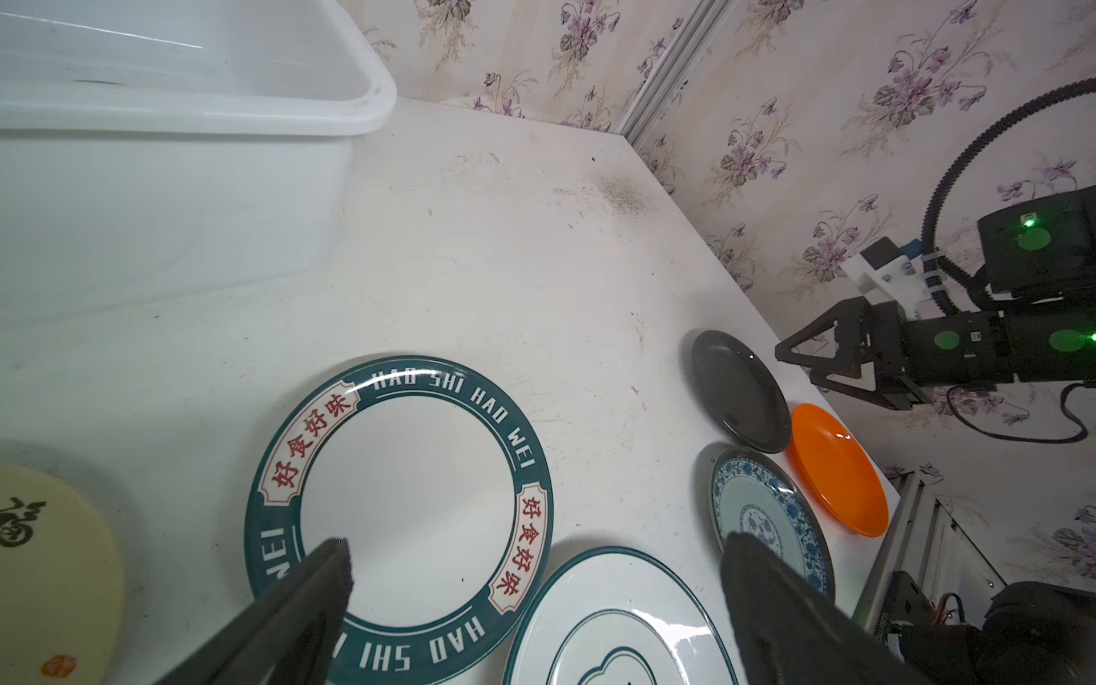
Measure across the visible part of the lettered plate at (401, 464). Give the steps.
Actual size ≈ 17.5 cm
Edges: (302, 402), (503, 636)
Size in pixels = √((503 - 302)² + (636 - 402)²) = 308 px
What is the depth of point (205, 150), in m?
0.172
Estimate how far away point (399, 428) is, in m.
0.263
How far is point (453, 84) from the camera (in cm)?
54.4
